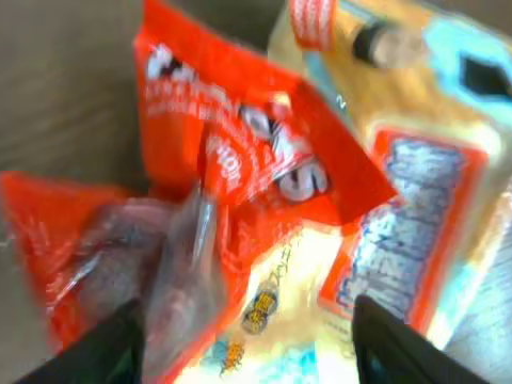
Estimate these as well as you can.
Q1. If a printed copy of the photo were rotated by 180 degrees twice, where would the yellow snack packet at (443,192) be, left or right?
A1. right

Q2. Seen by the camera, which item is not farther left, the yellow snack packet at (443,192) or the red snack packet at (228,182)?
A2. the yellow snack packet

